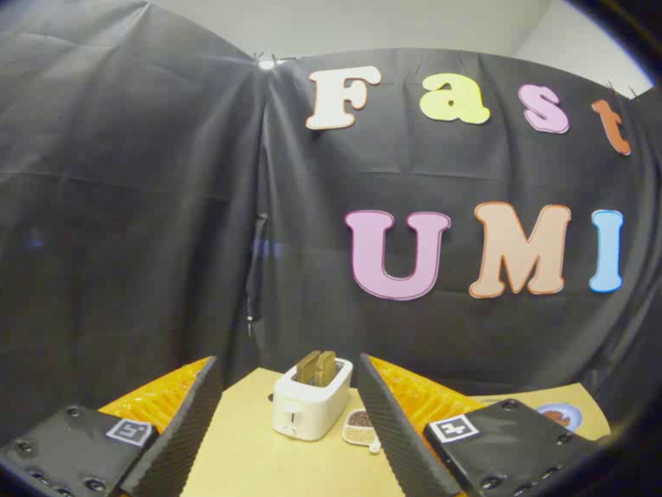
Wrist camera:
Query: Nearer to camera: pixel (x=268, y=328), or the toaster at (x=310, y=399)?
Result: The toaster at (x=310, y=399)
Query: If I'm looking through this camera, how far away is pixel (x=397, y=407)?
Result: 9.2 centimeters
Query: Is pixel (x=391, y=234) set back farther from the camera than pixel (x=276, y=56)? True or false?
Result: False
